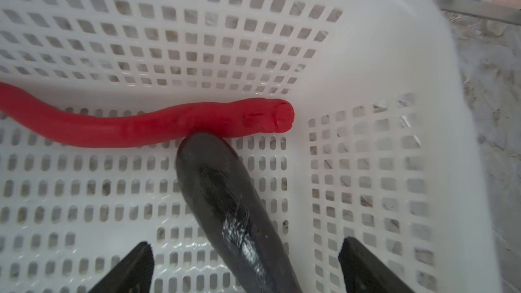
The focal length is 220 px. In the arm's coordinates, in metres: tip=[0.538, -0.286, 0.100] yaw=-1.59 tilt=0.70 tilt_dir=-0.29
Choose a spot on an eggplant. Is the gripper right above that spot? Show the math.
Eggplant: at (218, 190)
Spot straight below the gripper: (229, 233)
Offset right in the picture ≈ -0.006 m
Offset up in the picture ≈ 0.024 m
Picture right, in the arm's axes = (cos(yaw), sin(yaw)) = (cos(-1.59), sin(-1.59)) = (-0.019, -1.000)
Picture up, in the arm's axes = (-sin(yaw), cos(yaw)) = (1.000, -0.019)
Move = offset right × picture right + offset up × picture up = -0.006 × (-0.019, -1.000) + 0.024 × (1.000, -0.019) = (0.024, 0.006) m
Goal = tip + move = (0.538, -0.286) + (0.024, 0.006) = (0.562, -0.280) m
Length of the move = √(0.024² + 0.006²) = 0.025 m
Lined up (within 0.02 m)? 0.025 ≥ 0.02, so no
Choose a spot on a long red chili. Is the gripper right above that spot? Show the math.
Long red chili: at (251, 116)
Spot straight below the gripper: (229, 233)
Offset right in the picture ≈ 0.020 m
Offset up in the picture ≈ 0.074 m
Picture right, in the arm's axes = (cos(yaw), sin(yaw)) = (cos(-1.59), sin(-1.59)) = (-0.019, -1.000)
Picture up, in the arm's axes = (-sin(yaw), cos(yaw)) = (1.000, -0.019)
Move = offset right × picture right + offset up × picture up = 0.020 × (-0.019, -1.000) + 0.074 × (1.000, -0.019) = (0.074, -0.021) m
Goal = tip + move = (0.538, -0.286) + (0.074, -0.021) = (0.612, -0.307) m
Length of the move = √(0.074² + (-0.021)²) = 0.077 m
Lined up (within 0.02 m)? 0.077 ≥ 0.02, so no
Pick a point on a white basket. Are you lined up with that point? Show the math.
White basket: at (124, 18)
Spot straight below the gripper: (229, 233)
Offset right in the picture ≈ -0.060 m
Offset up in the picture ≈ 0.107 m
Picture right, in the arm's axes = (cos(yaw), sin(yaw)) = (cos(-1.59), sin(-1.59)) = (-0.019, -1.000)
Picture up, in the arm's axes = (-sin(yaw), cos(yaw)) = (1.000, -0.019)
Move = offset right × picture right + offset up × picture up = -0.060 × (-0.019, -1.000) + 0.107 × (1.000, -0.019) = (0.108, 0.058) m
Goal = tip + move = (0.538, -0.286) + (0.108, 0.058) = (0.646, -0.228) m
Length of the move = √(0.108² + 0.058²) = 0.123 m
Lined up (within 0.02 m)? 0.123 ≥ 0.02, so no
